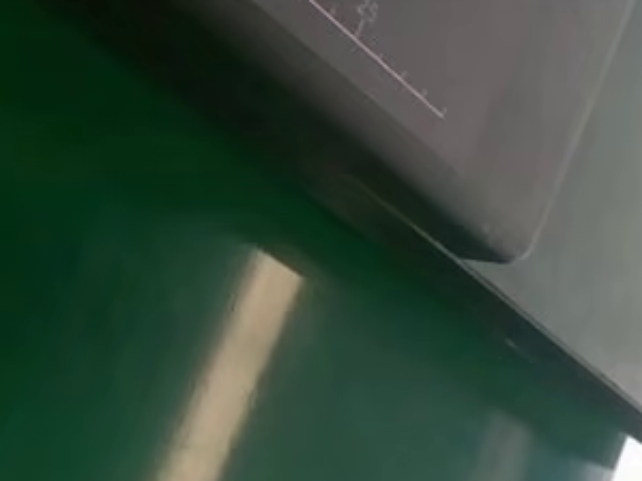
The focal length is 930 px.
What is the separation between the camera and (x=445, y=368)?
404 millimetres

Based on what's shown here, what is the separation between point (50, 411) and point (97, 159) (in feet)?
0.27

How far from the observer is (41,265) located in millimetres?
280

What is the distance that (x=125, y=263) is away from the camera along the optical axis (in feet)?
0.98

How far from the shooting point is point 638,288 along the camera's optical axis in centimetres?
40.8

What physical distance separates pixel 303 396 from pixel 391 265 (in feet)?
0.21

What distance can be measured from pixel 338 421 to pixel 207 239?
0.10m

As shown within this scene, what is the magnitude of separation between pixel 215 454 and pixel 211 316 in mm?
51

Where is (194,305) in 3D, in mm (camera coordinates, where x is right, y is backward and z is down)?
(-44, -318, 23)

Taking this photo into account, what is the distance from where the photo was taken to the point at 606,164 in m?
0.38

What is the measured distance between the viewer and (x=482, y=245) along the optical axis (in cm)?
29.5

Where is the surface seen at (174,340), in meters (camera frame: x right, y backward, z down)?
(-0.051, -0.315, 0.035)

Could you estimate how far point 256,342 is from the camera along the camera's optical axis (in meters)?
0.34

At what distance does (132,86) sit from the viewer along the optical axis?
295 millimetres

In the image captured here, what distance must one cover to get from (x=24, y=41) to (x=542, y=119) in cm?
15.7

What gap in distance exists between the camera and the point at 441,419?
0.41 metres

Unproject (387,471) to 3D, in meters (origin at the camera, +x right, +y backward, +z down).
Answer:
(0.028, -0.388, 0.098)
